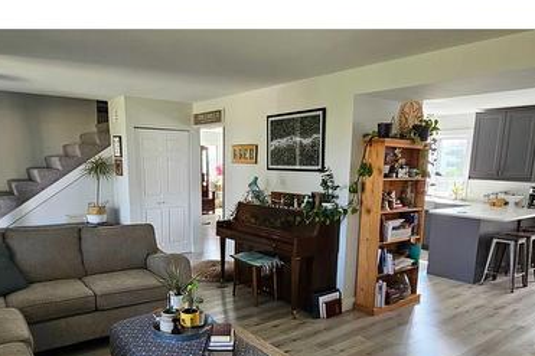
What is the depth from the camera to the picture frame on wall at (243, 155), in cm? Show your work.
Opposite edges: (231, 154), (258, 154)
Actual span parallel to the image plane ≈ 33.7 cm
Span in pixels = 258 − 231 = 27 px
Focal length ≈ 370 px
Distance = focal length × actual span / span in pixels = 370 × 33.7 / 27 = 461.8 cm
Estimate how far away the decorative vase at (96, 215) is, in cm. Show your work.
Opposite edges: (96, 203), (96, 224)
Actual span parallel to the image plane ≈ 29.8 cm
Span in pixels = 224 − 203 = 21 px
Distance = focal length × actual span / span in pixels = 370 × 29.8 / 21 = 525.0 cm
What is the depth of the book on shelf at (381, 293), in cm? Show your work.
Opposite edges: (381, 279), (379, 307)
Actual span parallel to the image plane ≈ 27.7 cm
Span in pixels = √((381 − 379)² + (307 − 279)²) = 28 px
Distance = focal length × actual span / span in pixels = 370 × 27.7 / 28 = 366.0 cm
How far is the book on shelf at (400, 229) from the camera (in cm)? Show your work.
Opposite edges: (382, 225), (418, 225)
Actual span parallel to the image plane ≈ 36.5 cm
Span in pixels = 418 − 382 = 36 px
Distance = focal length × actual span / span in pixels = 370 × 36.5 / 36 = 375.1 cm
